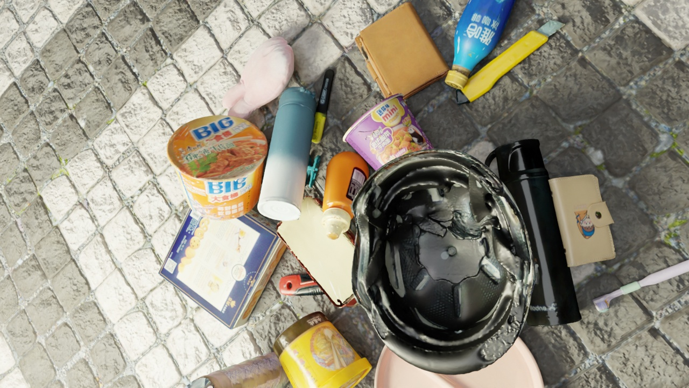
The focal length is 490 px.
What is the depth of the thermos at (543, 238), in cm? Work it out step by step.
Edge pixels: (509, 142), (558, 324)
True span parallel to the image plane ~ 25.7 cm
Apparent span = sqrt((558 - 509)**2 + (324 - 142)**2) = 188 px
Depth = focal length * true span / apparent span = 490 * 25.7 / 188 = 67.0 cm
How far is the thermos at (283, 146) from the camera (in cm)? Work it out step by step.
Edge pixels: (298, 86), (275, 220)
True span parallel to the image plane ~ 20.9 cm
Apparent span = sqrt((298 - 275)**2 + (220 - 86)**2) = 136 px
Depth = focal length * true span / apparent span = 490 * 20.9 / 136 = 75.3 cm
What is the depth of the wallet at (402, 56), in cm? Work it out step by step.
Edge pixels: (379, 18), (421, 90)
True span parallel to the image plane ~ 12.8 cm
Apparent span = sqrt((421 - 379)**2 + (90 - 18)**2) = 83 px
Depth = focal length * true span / apparent span = 490 * 12.8 / 83 = 75.6 cm
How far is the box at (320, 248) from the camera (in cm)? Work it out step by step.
Edge pixels: (286, 221), (354, 303)
True span parallel to the image plane ~ 16.3 cm
Apparent span = sqrt((354 - 286)**2 + (303 - 221)**2) = 107 px
Depth = focal length * true span / apparent span = 490 * 16.3 / 107 = 74.6 cm
